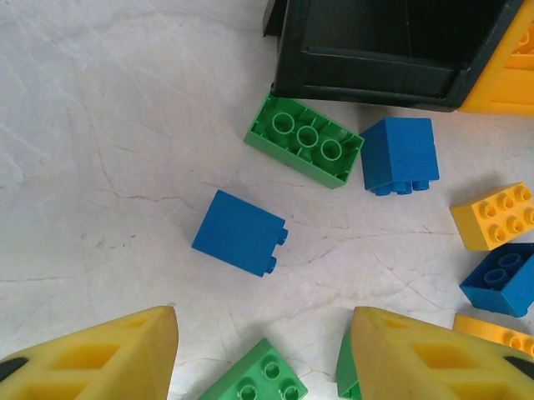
In a horizontally flipped, selfie-style version of this photo, is the orange bin at <503, 91> on the right or left? Answer: left
If the robot finishes with the green lego at <288, 131> and moves on to the blue brick at <505, 292>, is its sideways motion in the image to the right or left? Answer: right
Does the blue brick at <505, 292> appear somewhere other than right of the photo's centre? Answer: no
